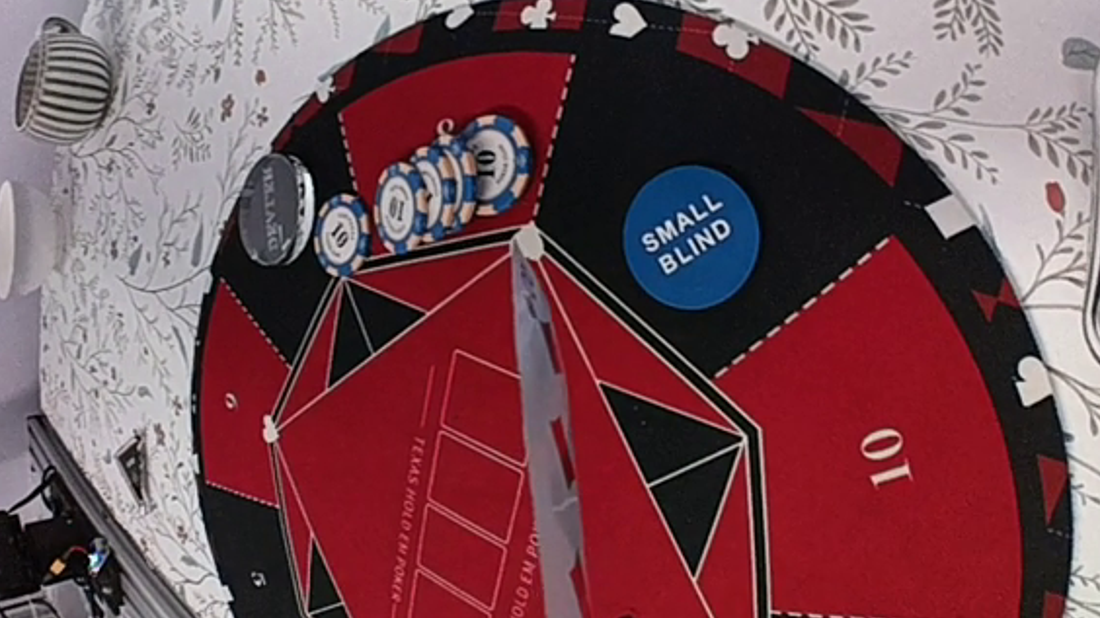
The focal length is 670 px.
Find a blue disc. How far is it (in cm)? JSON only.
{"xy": [693, 229], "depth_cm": 22.1}
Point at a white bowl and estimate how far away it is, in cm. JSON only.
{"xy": [26, 227], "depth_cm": 47.2}
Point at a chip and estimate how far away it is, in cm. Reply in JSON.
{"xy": [498, 145], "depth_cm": 25.3}
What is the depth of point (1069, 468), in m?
0.167
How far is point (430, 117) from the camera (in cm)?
27.9
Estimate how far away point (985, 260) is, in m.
0.179
